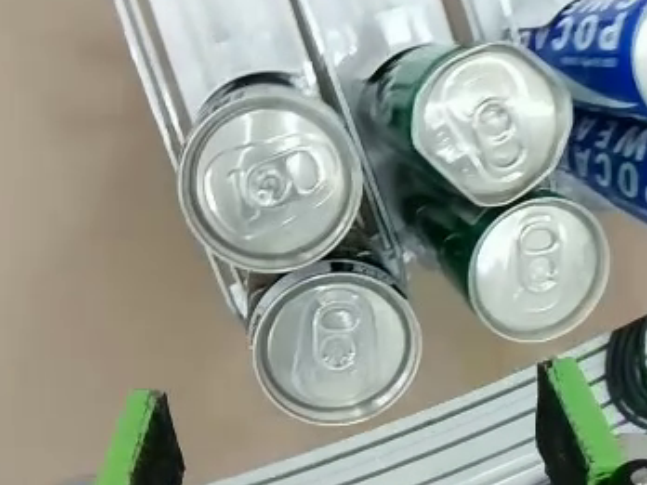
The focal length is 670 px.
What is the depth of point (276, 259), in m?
0.197
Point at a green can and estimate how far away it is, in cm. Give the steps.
Position in the image: (527, 262)
Endpoints: (489, 328), (506, 206)
Apparent span = √((506 − 489)² + (328 − 206)²) = 123 px
Physical span ≈ 4.1 cm
Distance = focal length × physical span ÷ apparent span = 670 × 4.1 ÷ 123 = 22.3 cm
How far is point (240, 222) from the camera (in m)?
0.194
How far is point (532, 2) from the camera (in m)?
0.337
